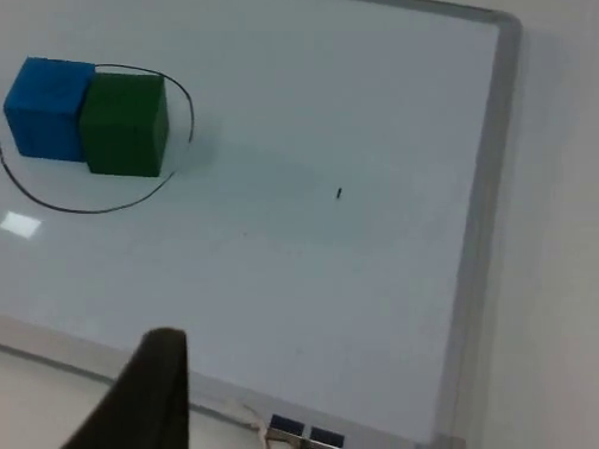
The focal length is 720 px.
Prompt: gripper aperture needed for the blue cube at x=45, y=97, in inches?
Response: Just about 2.0 inches.

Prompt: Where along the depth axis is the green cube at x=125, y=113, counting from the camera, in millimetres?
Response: Estimated at 462 millimetres.

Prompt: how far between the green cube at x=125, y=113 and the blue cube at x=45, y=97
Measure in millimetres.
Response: Approximately 56 millimetres.

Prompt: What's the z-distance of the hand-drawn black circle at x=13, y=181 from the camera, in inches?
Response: Looks like 19.7 inches.

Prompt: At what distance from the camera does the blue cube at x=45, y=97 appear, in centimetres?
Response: 47.4 centimetres from the camera.

